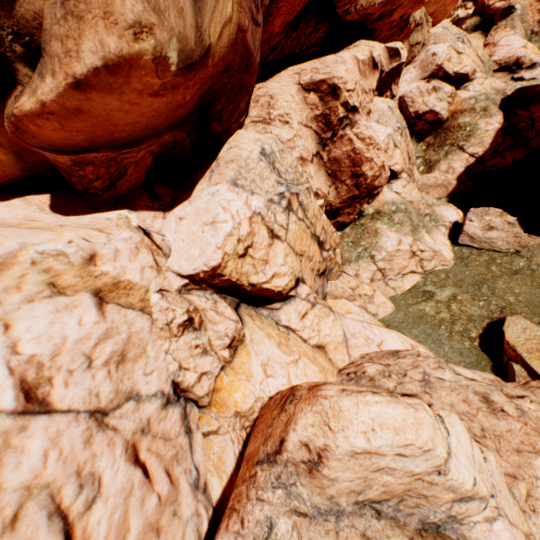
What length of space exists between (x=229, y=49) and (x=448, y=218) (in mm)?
15451

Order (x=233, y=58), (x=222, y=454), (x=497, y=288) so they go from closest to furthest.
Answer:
(x=222, y=454) → (x=233, y=58) → (x=497, y=288)

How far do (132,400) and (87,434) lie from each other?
4.11 feet

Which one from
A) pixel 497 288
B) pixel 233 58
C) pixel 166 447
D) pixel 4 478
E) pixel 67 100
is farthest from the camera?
pixel 497 288

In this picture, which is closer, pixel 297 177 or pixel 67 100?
pixel 67 100

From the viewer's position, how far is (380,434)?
14.1 ft

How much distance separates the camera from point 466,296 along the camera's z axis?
12.7m

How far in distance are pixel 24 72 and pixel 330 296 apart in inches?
486

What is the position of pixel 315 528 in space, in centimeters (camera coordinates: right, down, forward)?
(81, 453, 473)

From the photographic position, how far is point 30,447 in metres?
3.98

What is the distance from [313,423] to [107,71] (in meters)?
7.65

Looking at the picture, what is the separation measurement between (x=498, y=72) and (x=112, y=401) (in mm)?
36215

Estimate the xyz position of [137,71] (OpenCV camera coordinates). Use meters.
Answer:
(-2.65, -3.99, 5.43)

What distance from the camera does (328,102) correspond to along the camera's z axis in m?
12.5

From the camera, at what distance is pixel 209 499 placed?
22.0ft

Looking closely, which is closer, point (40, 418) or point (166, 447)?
point (40, 418)

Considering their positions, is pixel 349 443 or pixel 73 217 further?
pixel 73 217

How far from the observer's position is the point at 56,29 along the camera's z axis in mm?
4895

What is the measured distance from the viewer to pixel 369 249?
14.6 metres

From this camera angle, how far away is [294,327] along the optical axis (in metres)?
9.42

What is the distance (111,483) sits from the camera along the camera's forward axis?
4.88 metres

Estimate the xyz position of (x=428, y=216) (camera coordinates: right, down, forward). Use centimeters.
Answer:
(968, -328, 1652)

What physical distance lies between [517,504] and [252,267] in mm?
8529
